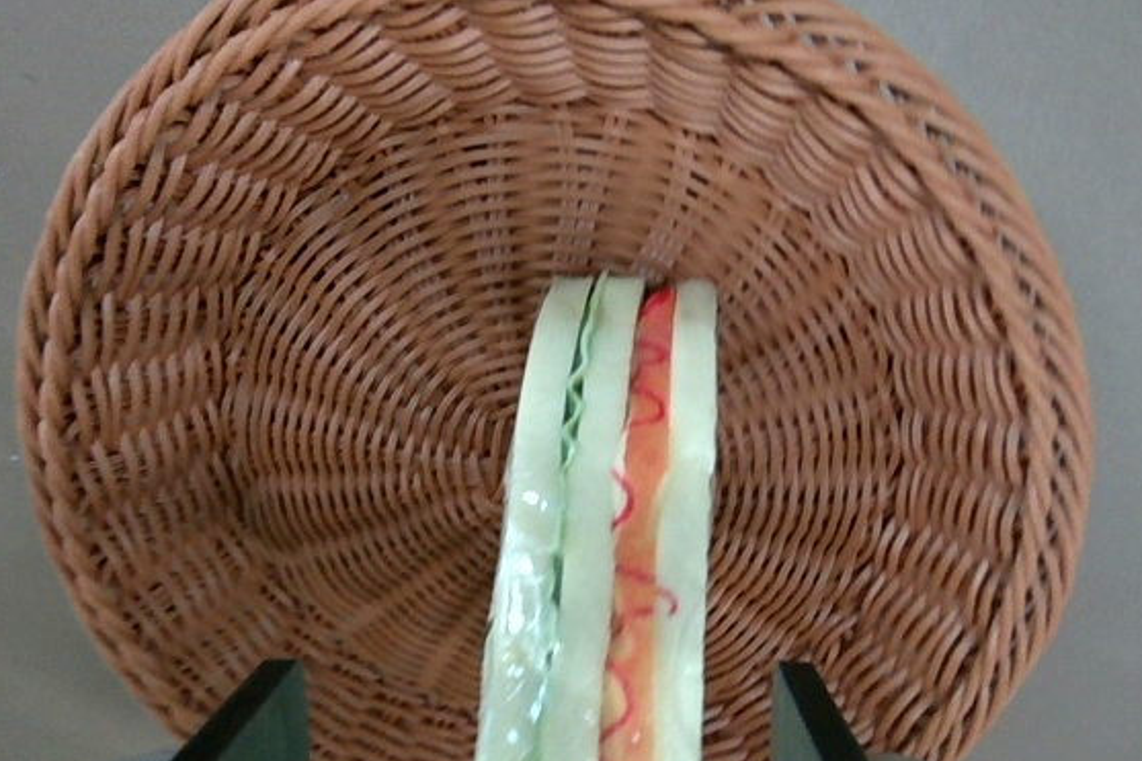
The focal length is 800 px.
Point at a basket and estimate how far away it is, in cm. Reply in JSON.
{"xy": [318, 218], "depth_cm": 23.8}
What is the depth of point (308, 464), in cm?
26.5
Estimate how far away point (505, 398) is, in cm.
25.5
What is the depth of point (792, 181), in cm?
21.8
